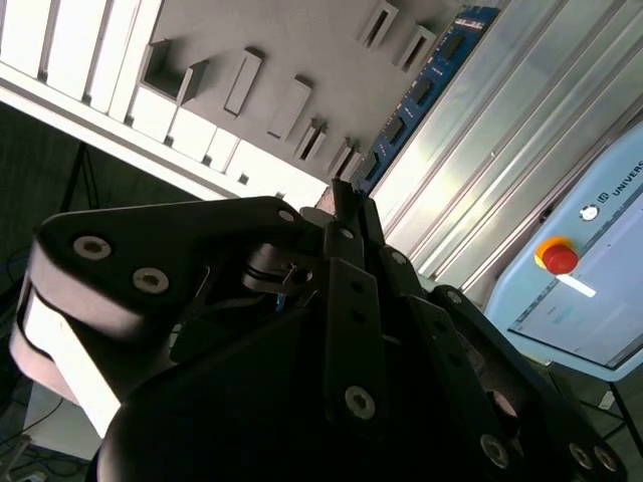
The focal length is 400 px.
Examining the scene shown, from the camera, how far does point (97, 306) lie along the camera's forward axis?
67mm

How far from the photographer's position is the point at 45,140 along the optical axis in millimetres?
1226

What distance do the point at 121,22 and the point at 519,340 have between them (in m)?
0.514

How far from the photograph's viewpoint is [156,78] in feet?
1.086

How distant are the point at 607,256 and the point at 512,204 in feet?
0.355

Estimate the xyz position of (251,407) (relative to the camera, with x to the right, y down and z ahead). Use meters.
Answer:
(-0.011, 0.026, 0.062)

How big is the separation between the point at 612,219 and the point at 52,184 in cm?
149.7

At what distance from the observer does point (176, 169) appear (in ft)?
1.311

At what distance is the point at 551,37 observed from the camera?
0.329 metres

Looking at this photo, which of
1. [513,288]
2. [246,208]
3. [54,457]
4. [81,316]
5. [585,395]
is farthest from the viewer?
[54,457]

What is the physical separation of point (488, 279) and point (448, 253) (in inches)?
2.41

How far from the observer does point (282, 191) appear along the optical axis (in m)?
0.407

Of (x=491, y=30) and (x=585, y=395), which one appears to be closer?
(x=491, y=30)

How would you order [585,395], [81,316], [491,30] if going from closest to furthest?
[81,316]
[491,30]
[585,395]

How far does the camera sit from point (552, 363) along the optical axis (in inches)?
19.23

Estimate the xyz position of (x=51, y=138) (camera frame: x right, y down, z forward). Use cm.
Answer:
(-83.3, -31.2, 122.1)

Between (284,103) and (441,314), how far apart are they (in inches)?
11.42

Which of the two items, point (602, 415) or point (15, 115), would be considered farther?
point (602, 415)

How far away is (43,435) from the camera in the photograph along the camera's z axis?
1803mm

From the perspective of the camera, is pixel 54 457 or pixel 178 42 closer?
pixel 178 42

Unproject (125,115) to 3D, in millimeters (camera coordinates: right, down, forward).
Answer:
(-184, -116, 372)

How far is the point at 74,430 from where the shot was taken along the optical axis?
1783 mm

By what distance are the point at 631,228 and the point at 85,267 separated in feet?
1.533
